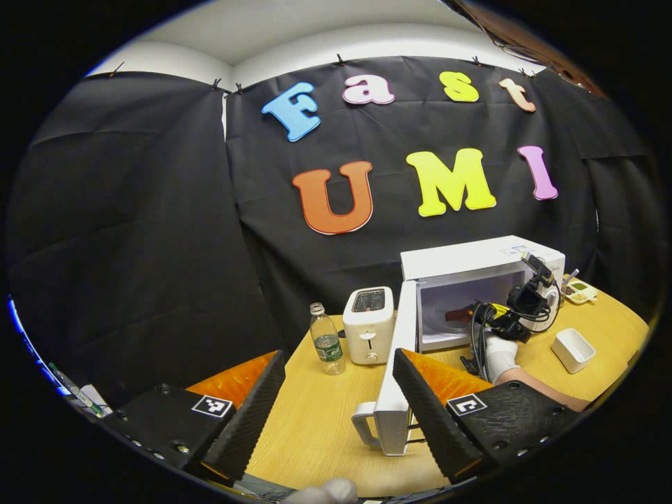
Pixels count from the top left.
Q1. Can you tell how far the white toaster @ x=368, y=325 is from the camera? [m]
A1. Looks like 0.447 m.

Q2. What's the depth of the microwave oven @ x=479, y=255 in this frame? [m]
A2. 0.464 m.

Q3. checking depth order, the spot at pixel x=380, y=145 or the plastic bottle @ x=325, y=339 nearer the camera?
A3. The plastic bottle @ x=325, y=339 sits closer.

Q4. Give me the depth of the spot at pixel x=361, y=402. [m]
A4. The spot at pixel x=361, y=402 sits about 0.353 m away.

